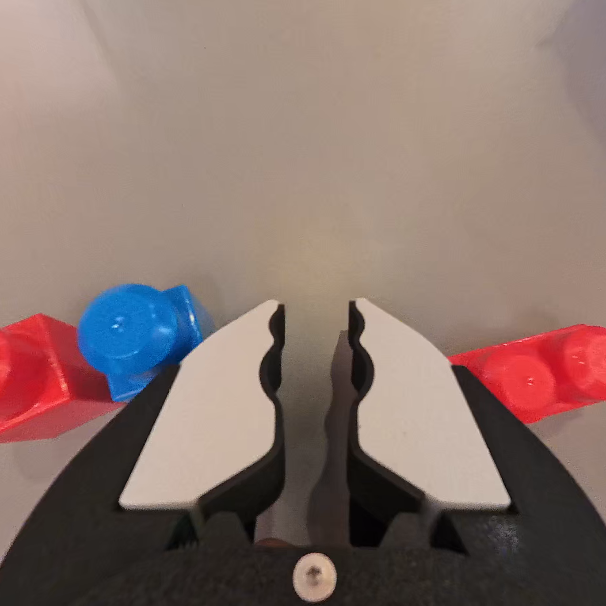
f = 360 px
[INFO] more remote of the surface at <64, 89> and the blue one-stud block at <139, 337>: The surface at <64, 89>.
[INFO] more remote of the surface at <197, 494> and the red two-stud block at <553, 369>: The red two-stud block at <553, 369>.
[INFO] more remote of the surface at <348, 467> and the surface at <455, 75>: The surface at <455, 75>.
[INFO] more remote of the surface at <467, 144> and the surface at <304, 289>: The surface at <467, 144>.
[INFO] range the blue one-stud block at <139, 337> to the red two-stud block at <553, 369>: 13.9 centimeters.
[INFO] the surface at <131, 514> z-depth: 6.0 centimeters.
